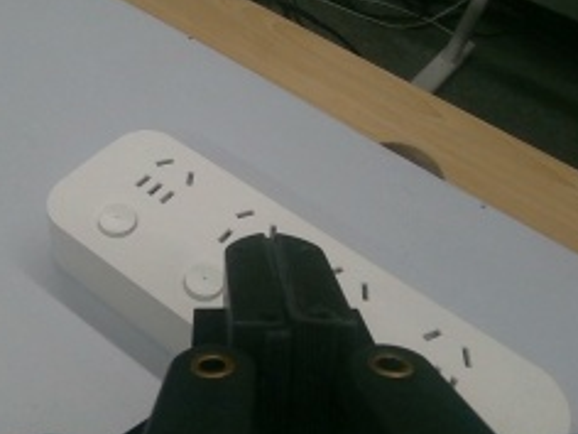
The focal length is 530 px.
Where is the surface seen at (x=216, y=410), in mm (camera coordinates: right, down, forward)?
(-8, 22, 58)

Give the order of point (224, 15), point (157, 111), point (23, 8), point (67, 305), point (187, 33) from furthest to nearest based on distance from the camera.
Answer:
1. point (224, 15)
2. point (187, 33)
3. point (23, 8)
4. point (157, 111)
5. point (67, 305)

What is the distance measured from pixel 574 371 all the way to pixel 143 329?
186 millimetres

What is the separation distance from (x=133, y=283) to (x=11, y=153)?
0.12 m

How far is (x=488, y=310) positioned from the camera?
0.25 m

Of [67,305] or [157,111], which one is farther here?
[157,111]

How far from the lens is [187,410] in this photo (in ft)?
0.19

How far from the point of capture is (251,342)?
73 mm

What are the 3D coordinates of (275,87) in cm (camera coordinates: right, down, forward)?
(-0.9, -7.6, 31.8)

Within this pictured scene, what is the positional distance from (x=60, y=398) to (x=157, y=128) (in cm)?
14.9

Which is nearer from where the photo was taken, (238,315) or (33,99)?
(238,315)

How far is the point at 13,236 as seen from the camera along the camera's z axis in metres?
0.21

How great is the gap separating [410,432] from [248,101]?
0.27 m

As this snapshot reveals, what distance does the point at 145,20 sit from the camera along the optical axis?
1.099ft

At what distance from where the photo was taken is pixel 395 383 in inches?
2.57

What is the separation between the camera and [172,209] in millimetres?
205

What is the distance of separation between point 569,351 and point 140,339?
188 mm

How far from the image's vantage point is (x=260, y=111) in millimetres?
303

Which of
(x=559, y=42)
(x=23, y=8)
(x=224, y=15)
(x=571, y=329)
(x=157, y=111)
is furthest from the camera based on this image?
(x=559, y=42)

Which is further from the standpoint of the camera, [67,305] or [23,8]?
[23,8]

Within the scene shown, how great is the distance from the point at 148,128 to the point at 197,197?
0.273 feet

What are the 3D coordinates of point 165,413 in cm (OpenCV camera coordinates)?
(-1.4, 2.2, 5.8)

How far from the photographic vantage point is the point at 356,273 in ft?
0.68
